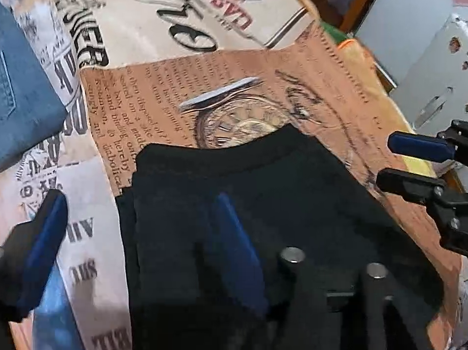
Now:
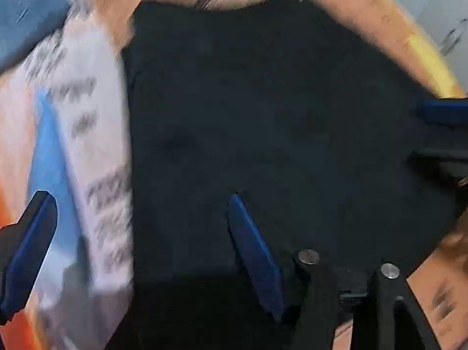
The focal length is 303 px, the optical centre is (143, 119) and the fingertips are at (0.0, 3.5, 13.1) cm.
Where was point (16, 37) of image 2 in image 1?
[5, 139]
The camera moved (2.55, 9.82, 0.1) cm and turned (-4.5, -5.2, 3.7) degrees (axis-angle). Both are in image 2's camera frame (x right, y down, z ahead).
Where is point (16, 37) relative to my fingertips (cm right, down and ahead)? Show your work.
In image 1: (5, 139)
Lens distortion: too large to triangulate
Depth ≈ 31.3 cm
Right of the camera ≈ -14.4 cm
Down from the camera ≈ -9.3 cm
From the fingertips = (right, down, depth) − fingertips = (-14.4, -9.3, 31.3) − (0.0, 3.5, 13.1) = (-14.4, -12.8, 18.2) cm
Between the fingers? no
